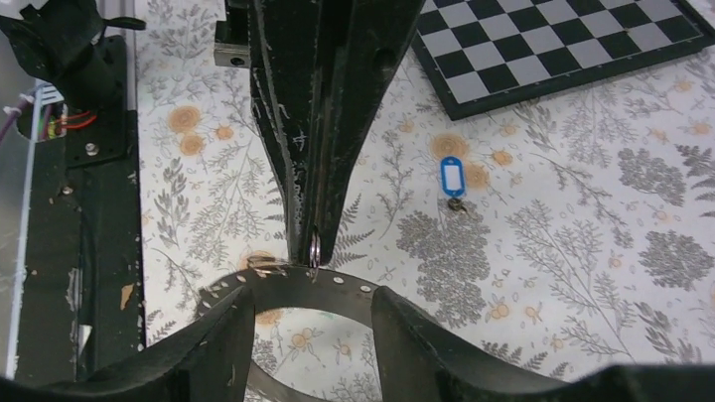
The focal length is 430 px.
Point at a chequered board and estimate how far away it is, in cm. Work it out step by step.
Position in the image: (507, 52)
Endpoints: (420, 59), (669, 59)
Apparent size = 669 − 420 = 249 px
True size ≈ 26.8 cm
Depth = focal length × true size / apparent size = 430 × 26.8 / 249 = 46.3 cm
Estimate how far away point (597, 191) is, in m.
0.424
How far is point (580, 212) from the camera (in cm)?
41.5
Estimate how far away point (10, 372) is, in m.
0.393
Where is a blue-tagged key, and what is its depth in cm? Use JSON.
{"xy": [452, 164], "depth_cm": 44.7}
